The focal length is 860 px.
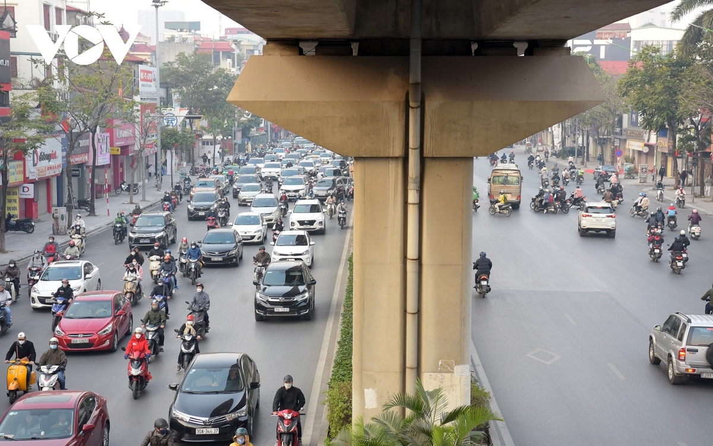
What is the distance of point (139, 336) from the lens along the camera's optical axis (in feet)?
51.3

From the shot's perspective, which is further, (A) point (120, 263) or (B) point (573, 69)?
(A) point (120, 263)

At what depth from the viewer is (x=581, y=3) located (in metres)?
7.77

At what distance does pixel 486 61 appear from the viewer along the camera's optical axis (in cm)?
1085

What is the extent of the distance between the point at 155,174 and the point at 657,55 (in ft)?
146

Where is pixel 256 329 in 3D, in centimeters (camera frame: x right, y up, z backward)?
(-242, -259, -2078)

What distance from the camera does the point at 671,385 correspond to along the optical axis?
54.0 feet

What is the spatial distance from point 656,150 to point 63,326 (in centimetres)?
6376

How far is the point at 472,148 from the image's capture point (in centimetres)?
1092

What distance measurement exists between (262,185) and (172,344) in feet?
139

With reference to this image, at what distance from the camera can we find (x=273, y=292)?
21.7m

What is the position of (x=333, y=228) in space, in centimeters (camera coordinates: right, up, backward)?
(-112, -24, -4078)

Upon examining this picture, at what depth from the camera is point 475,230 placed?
39062 millimetres

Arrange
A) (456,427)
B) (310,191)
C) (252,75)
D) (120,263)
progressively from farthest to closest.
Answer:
(310,191), (120,263), (252,75), (456,427)

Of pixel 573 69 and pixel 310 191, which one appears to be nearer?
pixel 573 69

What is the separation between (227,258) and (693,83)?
1310 inches

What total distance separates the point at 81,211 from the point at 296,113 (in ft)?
135

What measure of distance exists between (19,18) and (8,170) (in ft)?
56.0

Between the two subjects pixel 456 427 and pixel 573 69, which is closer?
pixel 456 427

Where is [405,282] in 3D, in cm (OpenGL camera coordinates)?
(64, -78, -1116)

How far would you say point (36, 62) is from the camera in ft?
150

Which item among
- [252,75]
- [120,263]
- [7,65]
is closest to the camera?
[252,75]

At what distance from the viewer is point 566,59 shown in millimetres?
10828
